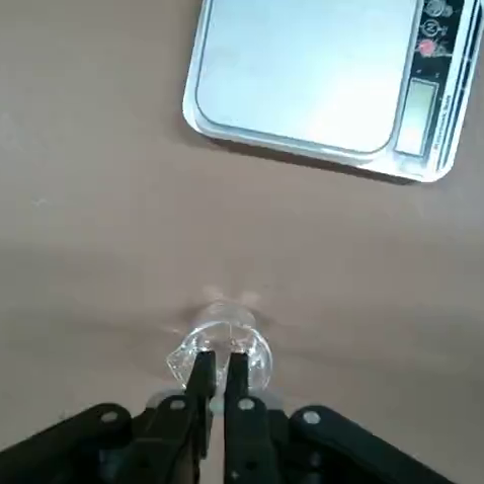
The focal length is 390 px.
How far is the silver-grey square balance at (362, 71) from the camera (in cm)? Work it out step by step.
Real size ≈ 20.0 cm
Opposite edges: (195, 40), (468, 92)
Size in pixels = √((468 − 195)² + (92 − 40)²) = 278 px
Distance from the camera = focal length × real size ÷ size in pixels = 390 × 20.0 ÷ 278 = 28.1 cm
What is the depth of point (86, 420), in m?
0.101
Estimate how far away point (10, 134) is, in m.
0.294
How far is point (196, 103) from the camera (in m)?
0.265
